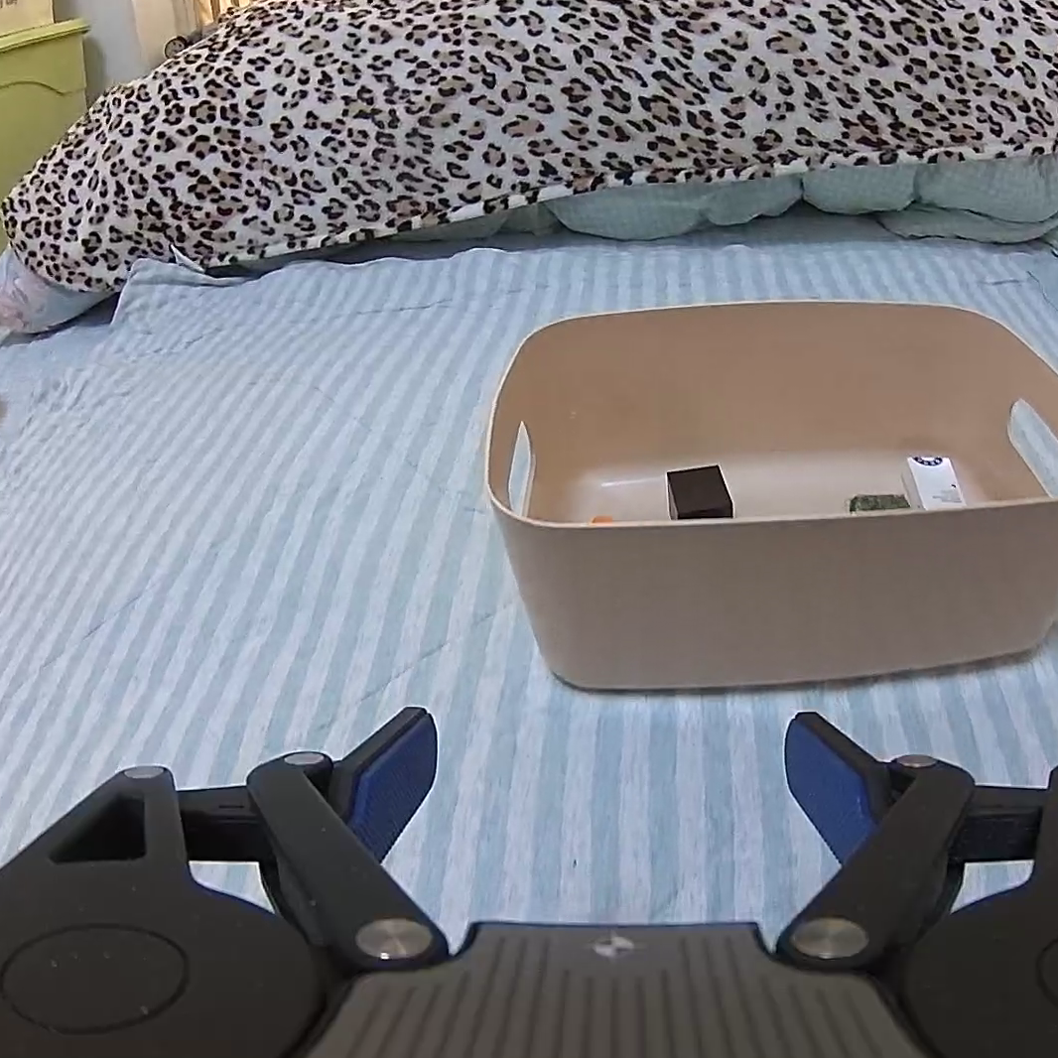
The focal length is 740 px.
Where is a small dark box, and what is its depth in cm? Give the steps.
Pixel: (698, 494)
Opposite edges: (668, 495), (727, 491)
Apparent span = √((727 - 668)² + (495 - 491)²) = 59 px
Actual span ≈ 3.5 cm
Distance from the camera = focal length × actual span / apparent span = 740 × 3.5 / 59 = 43.9 cm
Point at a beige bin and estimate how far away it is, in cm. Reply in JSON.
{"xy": [813, 400], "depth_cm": 45.6}
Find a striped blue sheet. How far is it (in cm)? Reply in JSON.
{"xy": [217, 539], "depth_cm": 44.8}
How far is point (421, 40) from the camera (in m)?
0.659
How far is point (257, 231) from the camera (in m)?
0.757
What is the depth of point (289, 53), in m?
0.678
